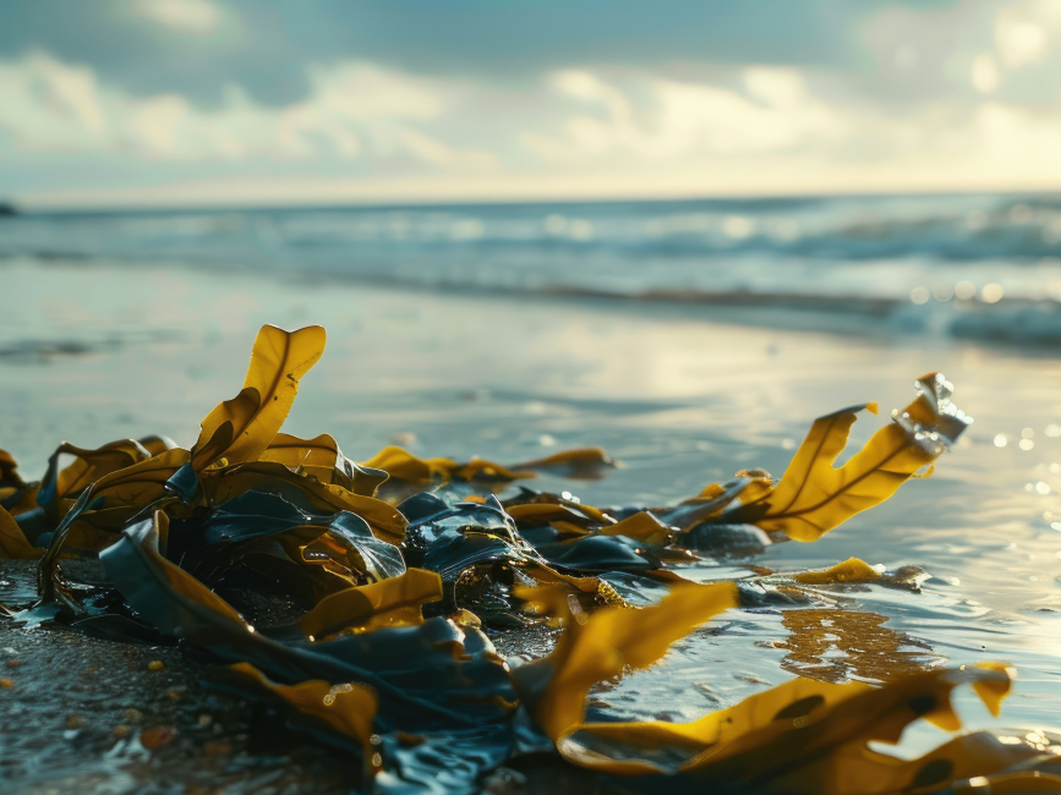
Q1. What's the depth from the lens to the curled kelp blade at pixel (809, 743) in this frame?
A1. 37.0 cm

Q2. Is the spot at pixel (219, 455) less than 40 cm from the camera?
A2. no

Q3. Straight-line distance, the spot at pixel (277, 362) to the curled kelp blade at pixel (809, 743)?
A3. 24.8 cm

